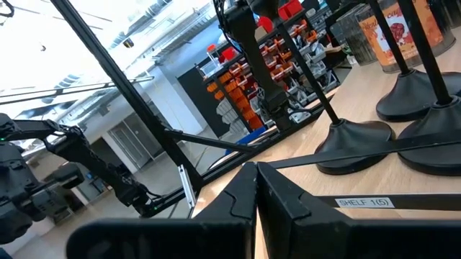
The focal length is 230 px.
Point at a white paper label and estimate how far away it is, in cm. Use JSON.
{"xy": [351, 202], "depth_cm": 16.8}
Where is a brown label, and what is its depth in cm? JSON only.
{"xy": [392, 13], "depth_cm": 27.7}
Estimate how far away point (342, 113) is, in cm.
30.3
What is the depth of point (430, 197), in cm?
13.2
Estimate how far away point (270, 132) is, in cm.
87.2
